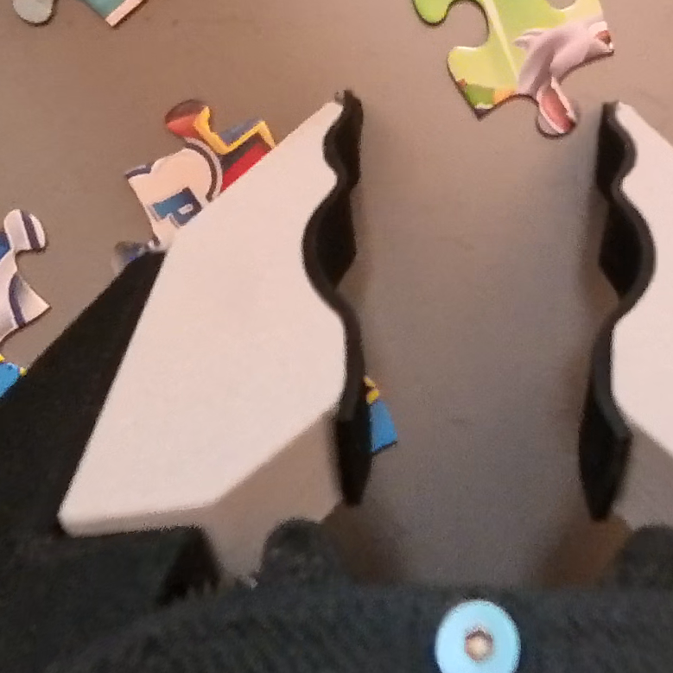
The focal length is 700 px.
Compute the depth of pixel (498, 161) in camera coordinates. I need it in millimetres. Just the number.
146
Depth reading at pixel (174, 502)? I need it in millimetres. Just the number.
73
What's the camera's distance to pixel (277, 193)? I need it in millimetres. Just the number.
104
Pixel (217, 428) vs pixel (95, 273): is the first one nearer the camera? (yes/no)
Yes
